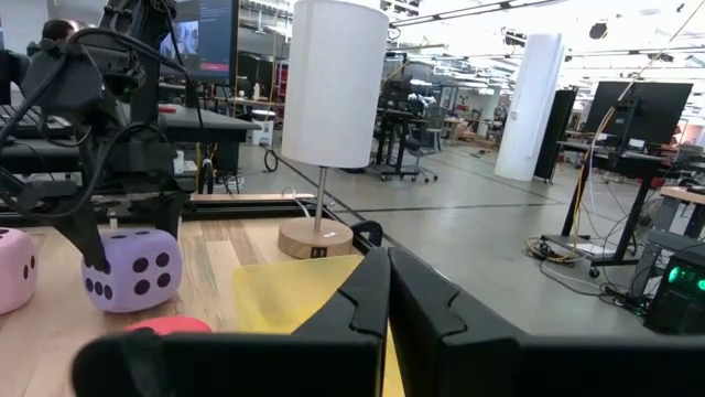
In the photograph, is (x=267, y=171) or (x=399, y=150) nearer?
(x=267, y=171)

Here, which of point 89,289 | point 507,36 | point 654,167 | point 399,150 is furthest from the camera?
point 507,36

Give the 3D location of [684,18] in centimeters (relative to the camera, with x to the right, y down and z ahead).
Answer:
(426.4, -233.4, 463.0)

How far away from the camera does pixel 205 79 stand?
1036 mm

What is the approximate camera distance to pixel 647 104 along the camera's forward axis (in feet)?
8.525

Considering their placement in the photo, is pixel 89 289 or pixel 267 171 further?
pixel 267 171

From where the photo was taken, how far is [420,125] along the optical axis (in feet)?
17.276

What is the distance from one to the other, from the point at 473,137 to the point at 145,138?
242.56 inches

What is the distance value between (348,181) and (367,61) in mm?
4120

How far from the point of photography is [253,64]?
491.7 centimetres

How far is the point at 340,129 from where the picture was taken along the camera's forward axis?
561 millimetres

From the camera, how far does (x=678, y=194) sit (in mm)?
2147

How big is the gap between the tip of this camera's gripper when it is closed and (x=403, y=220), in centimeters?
345.4

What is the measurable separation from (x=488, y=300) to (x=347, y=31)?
2.154 m

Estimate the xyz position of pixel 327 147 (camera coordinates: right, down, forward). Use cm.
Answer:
(-4.2, -8.2, 56.6)

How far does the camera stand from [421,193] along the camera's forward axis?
459.0 centimetres

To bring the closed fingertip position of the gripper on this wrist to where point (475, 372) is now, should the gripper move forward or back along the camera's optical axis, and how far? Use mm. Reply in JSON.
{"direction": "back", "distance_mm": 63}

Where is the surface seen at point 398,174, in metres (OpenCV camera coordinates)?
(0.620, -0.345, 5.079)

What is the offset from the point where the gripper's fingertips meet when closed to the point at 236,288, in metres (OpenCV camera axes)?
(-0.149, 0.086, 0.311)

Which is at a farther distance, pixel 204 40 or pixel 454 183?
pixel 454 183

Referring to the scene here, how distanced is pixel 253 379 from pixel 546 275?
3.157 meters

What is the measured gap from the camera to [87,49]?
391mm

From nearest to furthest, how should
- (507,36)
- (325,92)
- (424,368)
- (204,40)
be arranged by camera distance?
1. (424,368)
2. (325,92)
3. (204,40)
4. (507,36)

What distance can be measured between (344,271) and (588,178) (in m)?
3.197

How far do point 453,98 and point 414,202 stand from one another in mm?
2833

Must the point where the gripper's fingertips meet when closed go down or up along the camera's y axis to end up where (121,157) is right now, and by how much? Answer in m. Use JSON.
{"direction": "up", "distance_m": 0.066}

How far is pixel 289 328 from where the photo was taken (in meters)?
0.450
